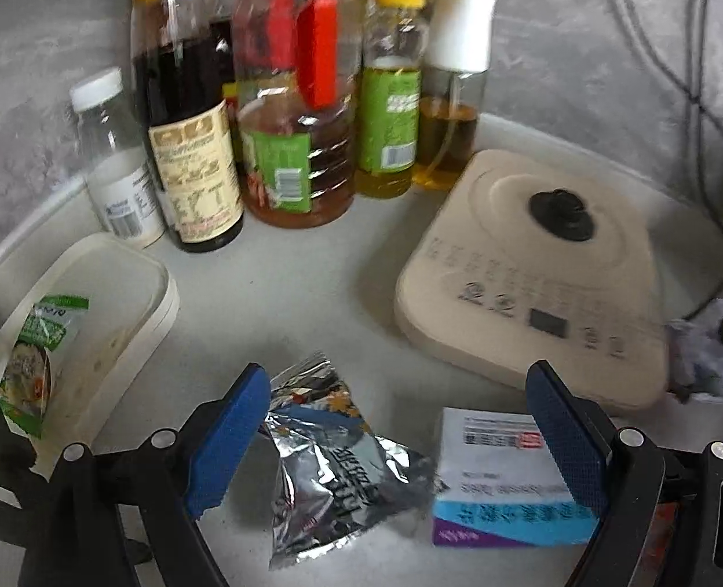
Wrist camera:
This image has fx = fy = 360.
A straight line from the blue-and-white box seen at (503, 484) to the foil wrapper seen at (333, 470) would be 6.9 centimeters long.
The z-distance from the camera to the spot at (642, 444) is 5.9 centimeters.
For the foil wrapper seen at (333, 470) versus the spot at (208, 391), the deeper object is the spot at (208, 391).
